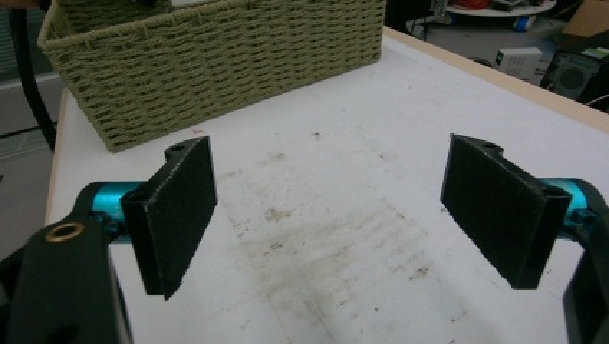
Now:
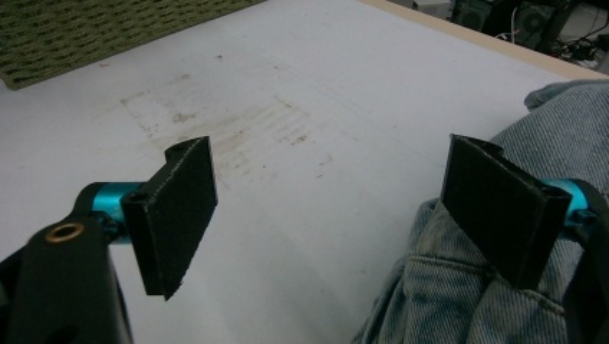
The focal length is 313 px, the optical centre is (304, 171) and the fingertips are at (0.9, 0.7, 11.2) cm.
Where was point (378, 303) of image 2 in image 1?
out of view
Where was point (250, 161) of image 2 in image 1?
[358, 297]
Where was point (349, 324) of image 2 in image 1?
out of view
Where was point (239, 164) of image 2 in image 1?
[344, 299]
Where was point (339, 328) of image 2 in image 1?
out of view
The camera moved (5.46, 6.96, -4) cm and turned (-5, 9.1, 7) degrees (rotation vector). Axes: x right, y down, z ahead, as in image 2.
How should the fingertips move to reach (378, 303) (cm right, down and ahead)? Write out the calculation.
Same point in image 1: out of view, so can't triangulate
Depth ≈ 15.9 cm
Right of the camera = (x - centre x) × depth / focal length = (378 - 304) × 15.9 / 313 = 3.8 cm
Down from the camera = (y - centre y) × depth / focal length = (303 - 171) × 15.9 / 313 = 6.7 cm
Offset = (right, down, depth) - fingertips = (3.8, 6.7, 15.9) - (0.9, 0.7, 11.2) = (2.9, 6.0, 4.7) cm
Would the fingertips close on that exact spot? no
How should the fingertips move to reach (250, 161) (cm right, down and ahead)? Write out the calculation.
Same point in image 1: (358, 297)
Lens distortion: small
Corrected for the turn = (358, 297) rotated by (5, -9.1, -7) degrees = (320, 260)
Shift in y = 260 - 161 = 99 px
Pixels from centre = 260 - 171 = 89 px
Depth = (focal length × move down - pixels from centre × move ahead) / shift = (313 × 6.96 - 89 × (-4)) / 99 = (2178.48 - (-356)) / 99 = 2534.48 / 99 = 25.6 cm
Right of the camera = (x - centre x) × depth / focal length = (250 - 304) × 25.6 / 313 = -4.4 cm
Down from the camera = (y - centre y) × depth / focal length = (161 - 171) × 25.6 / 313 = -0.8 cm
Offset = (right, down, depth) - fingertips = (-4.4, -0.8, 25.6) - (0.9, 0.7, 11.2) = (-5.3, -1.5, 14.4) cm
Would the fingertips close on that exact spot? no
